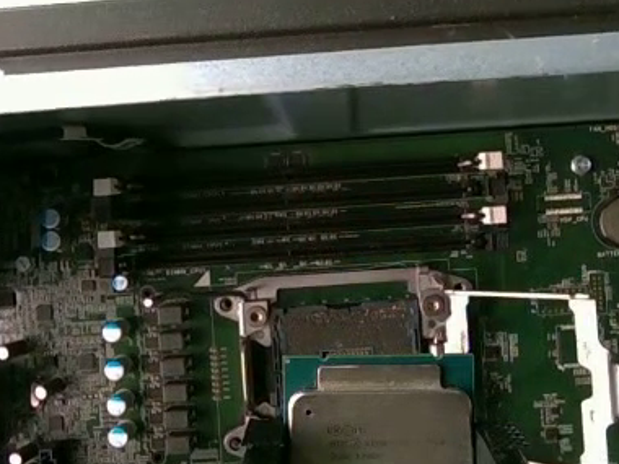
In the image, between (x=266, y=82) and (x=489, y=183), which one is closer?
(x=266, y=82)

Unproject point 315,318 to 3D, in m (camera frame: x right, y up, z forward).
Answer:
(0.003, -0.034, 0.260)

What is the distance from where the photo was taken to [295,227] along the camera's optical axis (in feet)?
0.86

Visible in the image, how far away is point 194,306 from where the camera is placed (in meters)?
0.27

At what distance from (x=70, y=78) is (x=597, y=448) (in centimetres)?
19.3

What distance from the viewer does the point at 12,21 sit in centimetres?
11.4

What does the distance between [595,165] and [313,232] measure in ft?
0.38

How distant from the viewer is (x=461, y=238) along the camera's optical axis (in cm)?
25.4

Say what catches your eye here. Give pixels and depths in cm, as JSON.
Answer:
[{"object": "cpu cover", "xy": [601, 381], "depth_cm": 20.6}]

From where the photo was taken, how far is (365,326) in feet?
0.85

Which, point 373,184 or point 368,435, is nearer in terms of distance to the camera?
point 368,435

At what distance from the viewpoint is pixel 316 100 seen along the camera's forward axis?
183 mm

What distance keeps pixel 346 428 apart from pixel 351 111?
99 millimetres

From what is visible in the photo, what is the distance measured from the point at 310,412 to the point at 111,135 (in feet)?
0.45

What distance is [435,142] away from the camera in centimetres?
25.5

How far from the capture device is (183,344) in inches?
10.29

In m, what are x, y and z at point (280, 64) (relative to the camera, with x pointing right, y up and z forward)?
(-0.005, 0.029, 0.111)

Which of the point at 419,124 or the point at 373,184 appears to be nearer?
the point at 419,124
